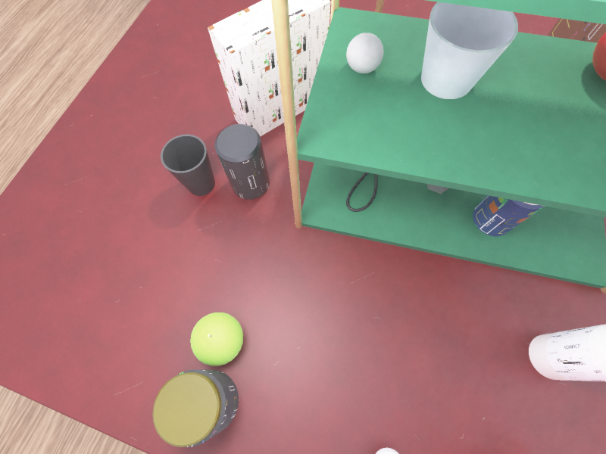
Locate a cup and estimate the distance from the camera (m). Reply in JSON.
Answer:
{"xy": [466, 31], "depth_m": 0.396}

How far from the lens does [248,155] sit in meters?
0.488

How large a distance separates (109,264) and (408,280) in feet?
1.545

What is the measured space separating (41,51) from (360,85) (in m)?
2.283

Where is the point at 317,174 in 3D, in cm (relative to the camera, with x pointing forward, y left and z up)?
(60.1, -2.4, 9.0)

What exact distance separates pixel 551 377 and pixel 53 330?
0.707 metres

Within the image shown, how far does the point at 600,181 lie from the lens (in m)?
0.365

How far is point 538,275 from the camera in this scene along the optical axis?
536 millimetres

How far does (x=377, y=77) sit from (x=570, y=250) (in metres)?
0.403

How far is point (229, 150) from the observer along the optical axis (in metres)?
0.491

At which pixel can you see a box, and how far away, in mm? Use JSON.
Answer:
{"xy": [258, 63], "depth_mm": 509}

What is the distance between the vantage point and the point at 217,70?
712mm

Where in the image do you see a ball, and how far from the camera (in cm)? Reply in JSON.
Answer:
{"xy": [364, 53], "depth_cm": 39.3}

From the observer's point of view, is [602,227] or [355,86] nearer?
[355,86]

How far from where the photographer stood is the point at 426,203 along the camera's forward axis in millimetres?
575

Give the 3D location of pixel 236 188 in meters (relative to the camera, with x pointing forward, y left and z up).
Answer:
(0.567, 0.107, 0.062)

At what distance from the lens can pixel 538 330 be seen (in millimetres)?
507

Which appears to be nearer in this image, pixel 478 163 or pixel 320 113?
pixel 478 163

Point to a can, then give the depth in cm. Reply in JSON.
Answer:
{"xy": [243, 160], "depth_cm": 48.8}

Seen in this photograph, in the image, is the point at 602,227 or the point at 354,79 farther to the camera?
the point at 602,227

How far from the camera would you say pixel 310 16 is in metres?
0.499
